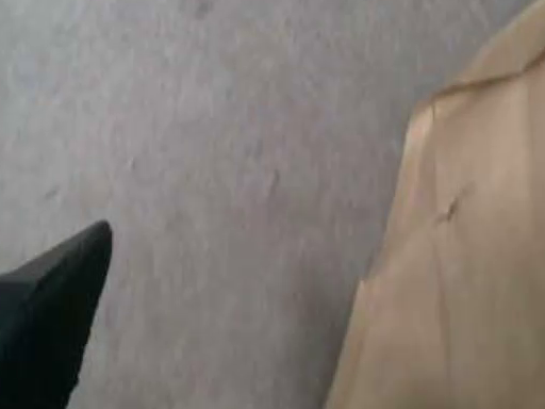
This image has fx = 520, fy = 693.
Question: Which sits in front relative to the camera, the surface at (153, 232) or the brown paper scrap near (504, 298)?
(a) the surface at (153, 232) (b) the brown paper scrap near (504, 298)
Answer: b

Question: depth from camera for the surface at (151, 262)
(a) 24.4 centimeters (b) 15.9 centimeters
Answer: a

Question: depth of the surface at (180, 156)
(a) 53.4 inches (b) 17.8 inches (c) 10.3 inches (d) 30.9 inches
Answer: c

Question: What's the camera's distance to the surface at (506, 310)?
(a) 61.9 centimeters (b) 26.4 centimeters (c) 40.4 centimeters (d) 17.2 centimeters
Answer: d

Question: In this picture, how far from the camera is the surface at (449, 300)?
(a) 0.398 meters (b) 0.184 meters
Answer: b

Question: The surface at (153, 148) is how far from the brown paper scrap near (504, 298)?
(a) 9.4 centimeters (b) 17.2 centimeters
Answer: b

